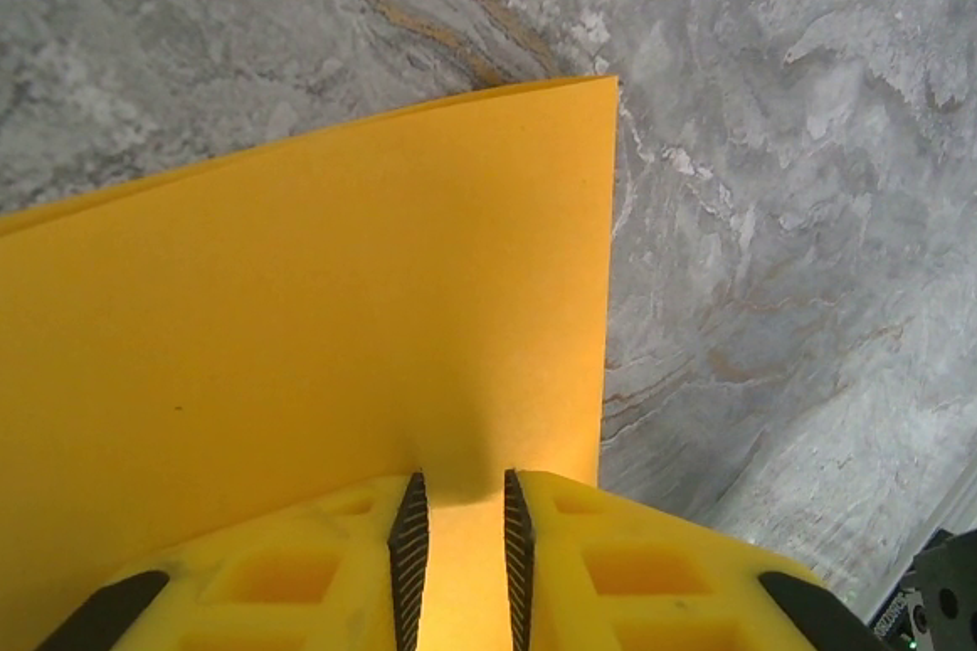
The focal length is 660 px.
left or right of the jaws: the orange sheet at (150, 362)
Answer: left
